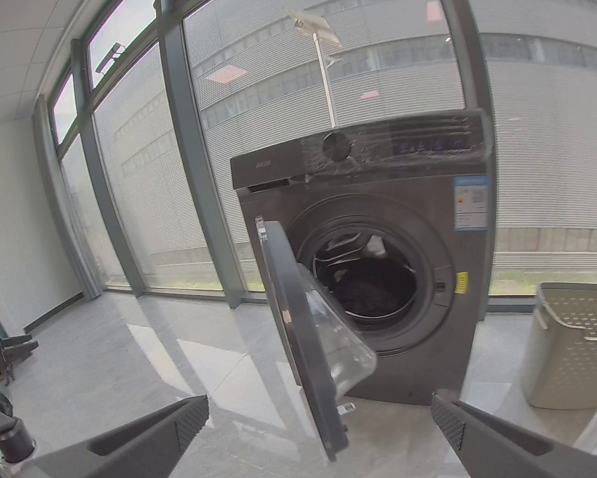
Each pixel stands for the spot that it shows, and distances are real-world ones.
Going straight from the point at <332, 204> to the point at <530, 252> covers 1.05 metres.
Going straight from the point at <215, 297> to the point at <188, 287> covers 0.39 metres.
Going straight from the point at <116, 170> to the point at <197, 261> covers 1.23 metres.
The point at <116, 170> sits 1.93 metres from the camera.
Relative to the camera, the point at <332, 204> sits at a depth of 0.54 metres.
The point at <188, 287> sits 1.99 metres from the camera.
